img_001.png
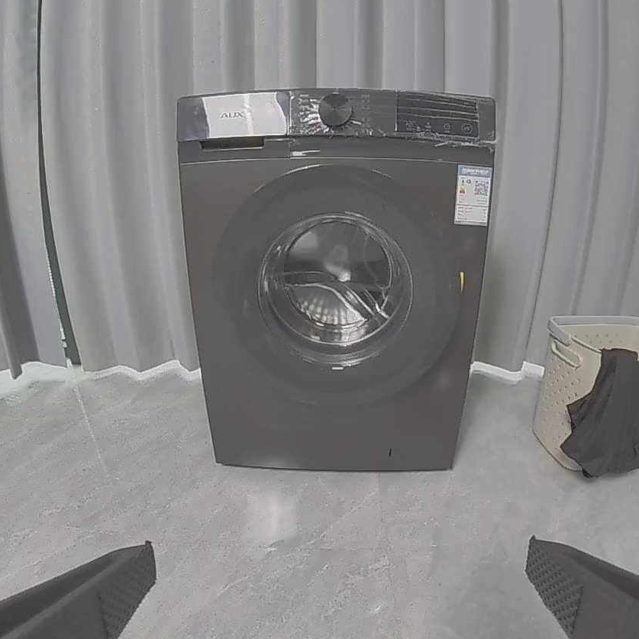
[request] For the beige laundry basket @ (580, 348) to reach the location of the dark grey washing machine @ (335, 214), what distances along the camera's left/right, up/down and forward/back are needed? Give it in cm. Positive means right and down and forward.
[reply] -57.6, -23.9, -15.4
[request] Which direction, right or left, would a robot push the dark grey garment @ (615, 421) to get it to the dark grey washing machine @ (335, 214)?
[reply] left
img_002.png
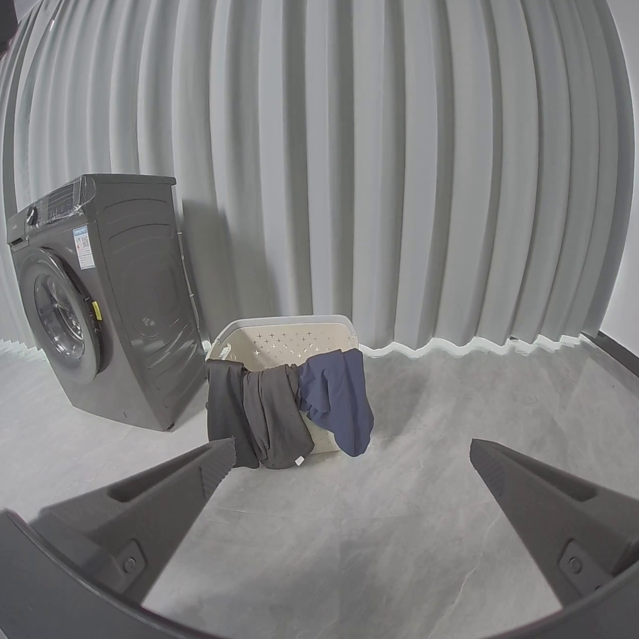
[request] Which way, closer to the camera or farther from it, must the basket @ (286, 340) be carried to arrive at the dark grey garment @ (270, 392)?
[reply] closer
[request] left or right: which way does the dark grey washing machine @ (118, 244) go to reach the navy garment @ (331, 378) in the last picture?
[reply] right
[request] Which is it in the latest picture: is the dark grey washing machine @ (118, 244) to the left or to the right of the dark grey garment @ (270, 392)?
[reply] left
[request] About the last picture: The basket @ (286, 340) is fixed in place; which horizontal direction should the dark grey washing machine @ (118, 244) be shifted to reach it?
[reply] right
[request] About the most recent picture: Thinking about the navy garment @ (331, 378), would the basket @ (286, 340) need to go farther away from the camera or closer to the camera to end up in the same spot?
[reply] closer
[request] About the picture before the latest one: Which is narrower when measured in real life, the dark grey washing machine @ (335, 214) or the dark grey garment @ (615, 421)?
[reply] dark grey garment
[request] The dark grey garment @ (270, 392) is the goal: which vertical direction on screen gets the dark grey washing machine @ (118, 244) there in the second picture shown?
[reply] down
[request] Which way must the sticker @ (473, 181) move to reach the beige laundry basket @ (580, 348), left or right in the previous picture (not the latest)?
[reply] right
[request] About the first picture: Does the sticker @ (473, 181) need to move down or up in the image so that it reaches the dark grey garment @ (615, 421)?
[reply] down
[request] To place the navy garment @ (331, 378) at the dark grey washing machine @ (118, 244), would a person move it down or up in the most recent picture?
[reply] up
